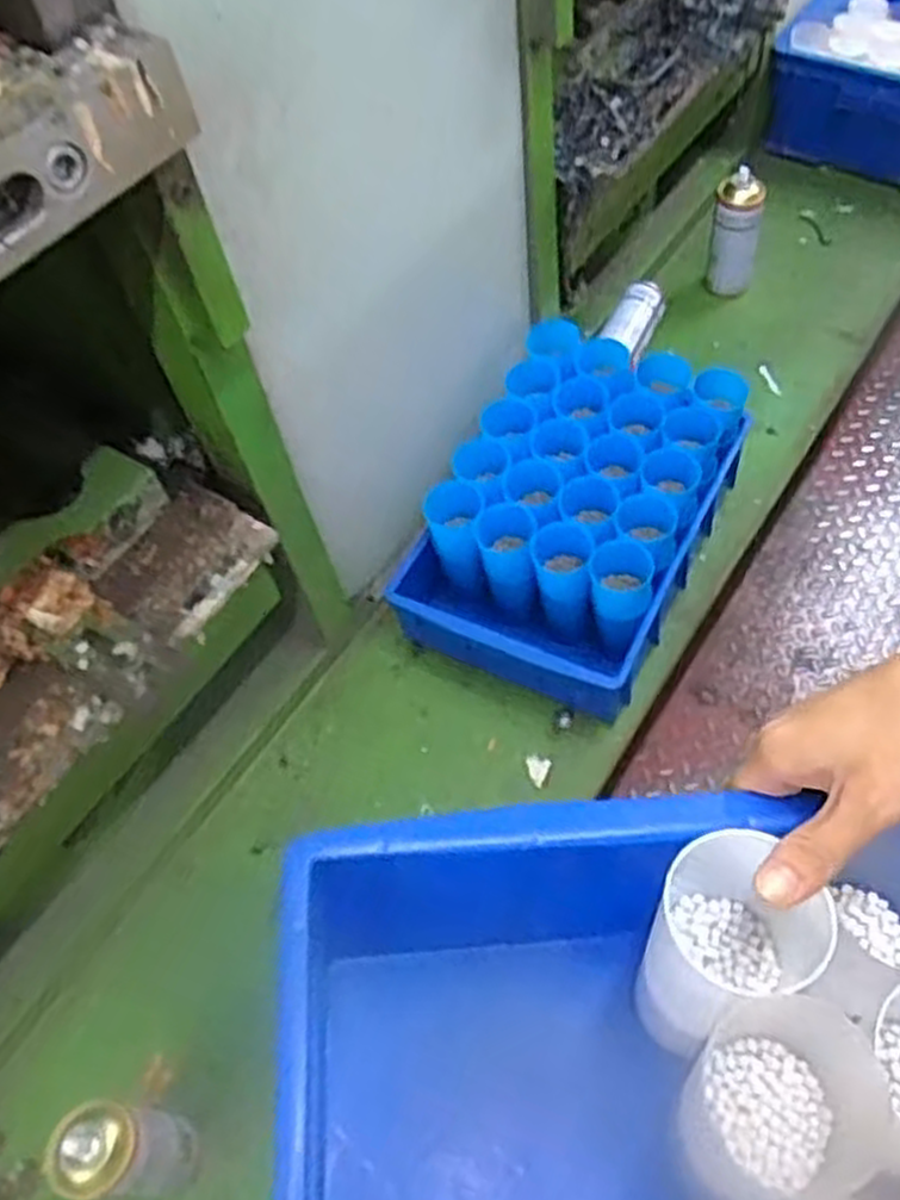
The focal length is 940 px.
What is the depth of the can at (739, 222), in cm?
127.6
